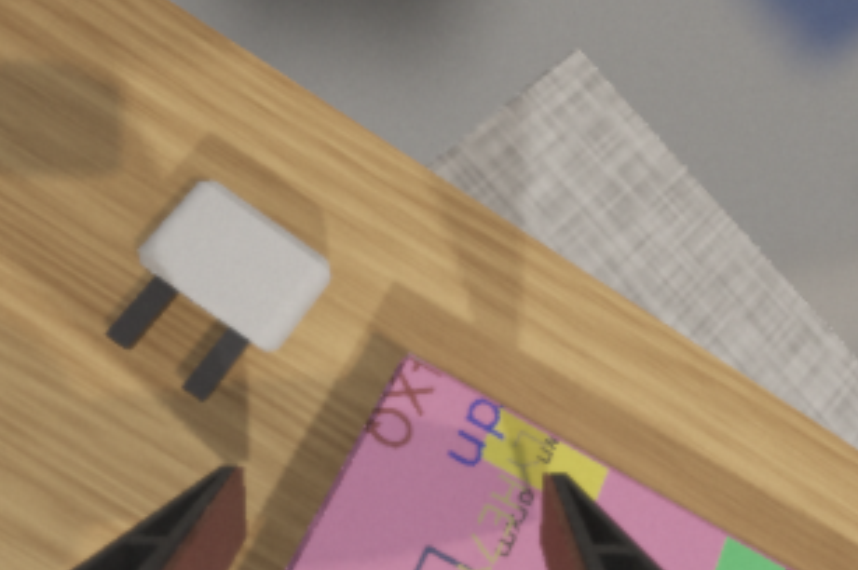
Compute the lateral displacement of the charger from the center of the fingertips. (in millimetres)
Left 41 mm
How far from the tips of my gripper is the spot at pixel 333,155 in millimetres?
About 98 mm
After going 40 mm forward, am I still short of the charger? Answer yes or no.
No
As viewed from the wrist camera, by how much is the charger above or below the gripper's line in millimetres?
Up 49 mm
